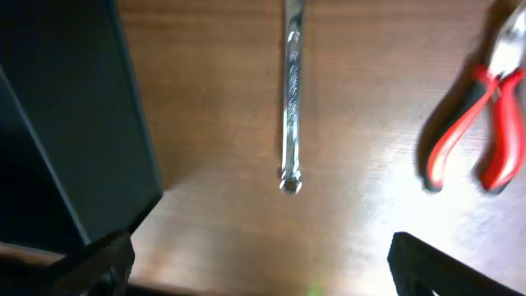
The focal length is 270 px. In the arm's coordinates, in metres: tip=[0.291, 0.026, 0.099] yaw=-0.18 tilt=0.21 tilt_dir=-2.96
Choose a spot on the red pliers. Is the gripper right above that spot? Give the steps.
Red pliers: at (497, 78)
Spot straight below the gripper: (292, 123)
Offset right in the picture ≈ 0.107 m
Offset up in the picture ≈ 0.041 m
Picture right, in the arm's axes = (cos(yaw), sin(yaw)) = (cos(-0.18), sin(-0.18)) = (0.984, -0.179)
Picture up, in the arm's axes = (-sin(yaw), cos(yaw)) = (0.179, 0.984)
Move = offset right × picture right + offset up × picture up = 0.107 × (0.984, -0.179) + 0.041 × (0.179, 0.984) = (0.113, 0.021) m
Target = tip + move = (0.291, 0.026) + (0.113, 0.021) = (0.404, 0.047) m
Distance to move = √(0.113² + 0.021²) = 0.115 m
Lined up (within 0.02 m)? 0.115 ≥ 0.02, so no
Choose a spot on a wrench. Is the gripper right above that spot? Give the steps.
Wrench: at (297, 37)
Spot straight below the gripper: (292, 123)
Offset right in the picture ≈ 0.000 m
Offset up in the picture ≈ 0.057 m
Picture right, in the arm's axes = (cos(yaw), sin(yaw)) = (cos(-0.18), sin(-0.18)) = (0.984, -0.179)
Picture up, in the arm's axes = (-sin(yaw), cos(yaw)) = (0.179, 0.984)
Move = offset right × picture right + offset up × picture up = 0.000 × (0.984, -0.179) + 0.057 × (0.179, 0.984) = (0.010, 0.056) m
Target = tip + move = (0.291, 0.026) + (0.010, 0.056) = (0.301, 0.082) m
Distance to move = √(0.010² + 0.056²) = 0.057 m
Lined up (within 0.02 m)? 0.057 ≥ 0.02, so no
